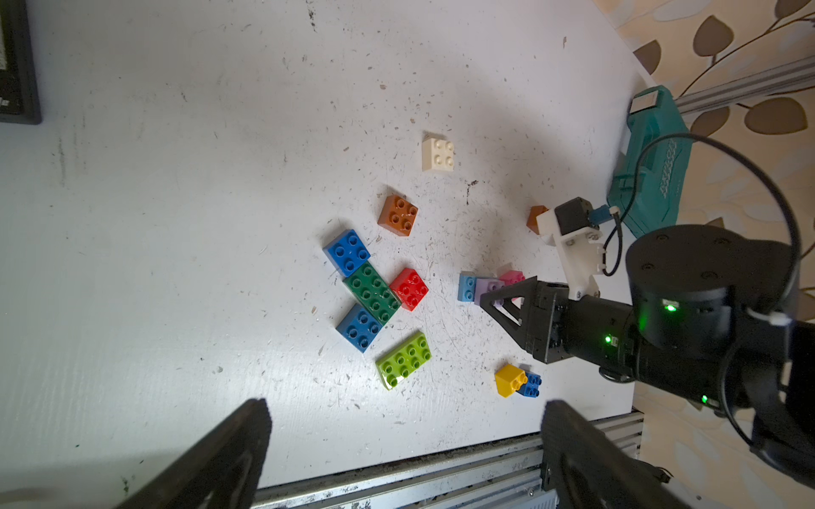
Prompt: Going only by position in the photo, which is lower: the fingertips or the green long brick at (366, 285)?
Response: the fingertips

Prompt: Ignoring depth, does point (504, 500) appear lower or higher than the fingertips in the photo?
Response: lower

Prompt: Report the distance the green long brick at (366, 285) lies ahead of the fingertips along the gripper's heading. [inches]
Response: 7.2 inches

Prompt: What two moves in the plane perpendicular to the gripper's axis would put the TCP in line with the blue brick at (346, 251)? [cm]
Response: 5.6 centimetres left and 3.0 centimetres down

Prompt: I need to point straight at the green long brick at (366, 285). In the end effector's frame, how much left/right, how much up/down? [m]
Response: 0.040 metres left and 0.068 metres down

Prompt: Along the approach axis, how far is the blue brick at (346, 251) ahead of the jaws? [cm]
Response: 17.6 centimetres

